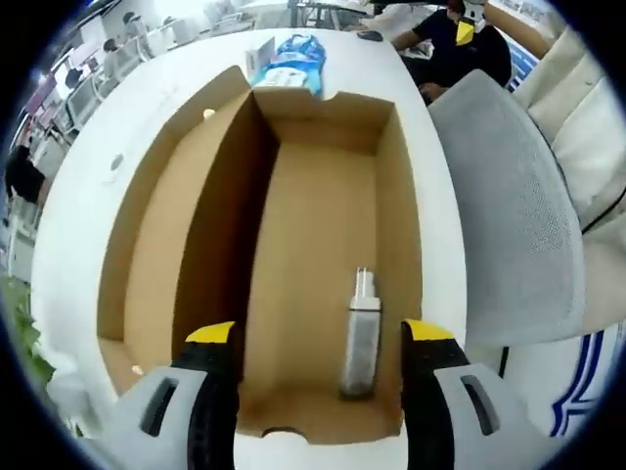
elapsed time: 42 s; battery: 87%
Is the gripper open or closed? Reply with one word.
Open

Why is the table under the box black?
It's white, not black.

I need to know: is the blue soft wipes pack near (290,61) nearer the camera than the brown cardboard shoe box near (323,235) is? Answer yes or no.
no

What's the straight distance from the brown cardboard shoe box near (323,235) over to the point near (360,338)?
Just about 108 millimetres.

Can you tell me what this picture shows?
A gripper is held over an open cardboard box with a small clear and white item inside, on a white table in a busy office-like room.

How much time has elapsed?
42 s

